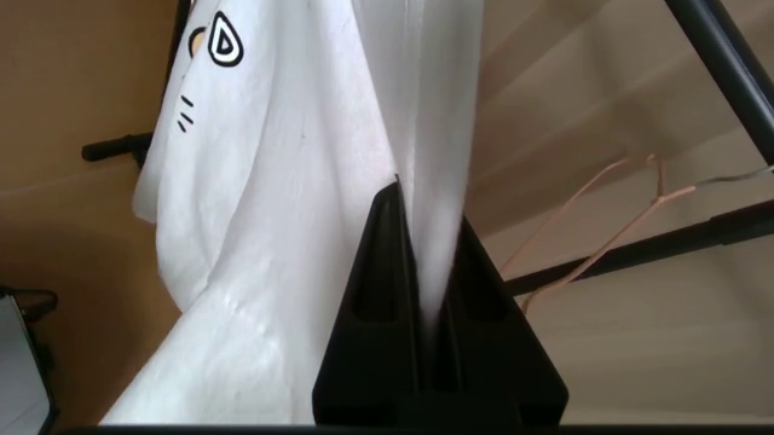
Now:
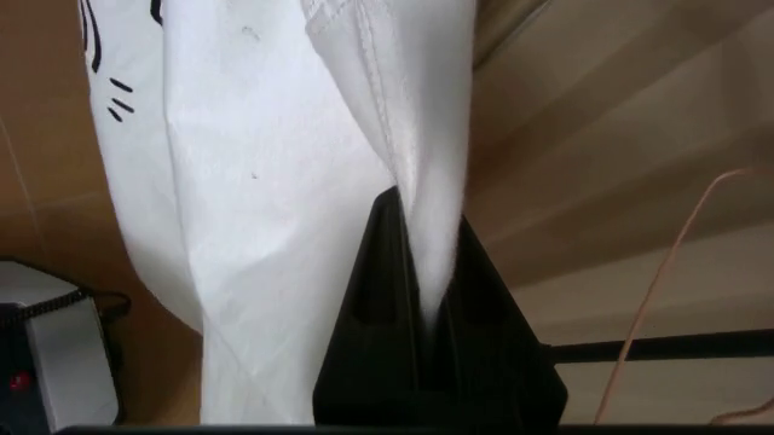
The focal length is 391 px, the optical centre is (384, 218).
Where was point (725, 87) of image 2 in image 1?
[593, 63]
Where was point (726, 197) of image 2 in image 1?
[601, 159]
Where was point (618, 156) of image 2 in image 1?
[518, 128]
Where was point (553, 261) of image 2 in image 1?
[473, 229]
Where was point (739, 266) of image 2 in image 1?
[615, 217]
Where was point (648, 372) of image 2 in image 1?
[556, 320]
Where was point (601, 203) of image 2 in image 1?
[508, 172]
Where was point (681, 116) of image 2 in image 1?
[563, 89]
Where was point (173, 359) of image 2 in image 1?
[110, 355]
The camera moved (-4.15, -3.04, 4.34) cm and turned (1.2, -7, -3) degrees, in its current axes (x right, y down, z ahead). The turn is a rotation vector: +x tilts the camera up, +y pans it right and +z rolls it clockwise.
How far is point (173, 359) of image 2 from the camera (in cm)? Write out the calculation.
In image 1: (110, 355)
Lens distortion: small
Corrected for the turn = (110, 355) rotated by (-1.2, 7, 3) degrees = (168, 341)
Disparity in y = 341 - 359 = -18 px
Pixels from centre = 341 - 218 = 123 px
Depth = (focal length × move down - pixels from centre × move ahead) / disparity = (391 × (-3.04) - 123 × 4.34) / (-18) = (-1188.64 - 533.82) / (-18) = -1722.46 / (-18) = 95.7 cm
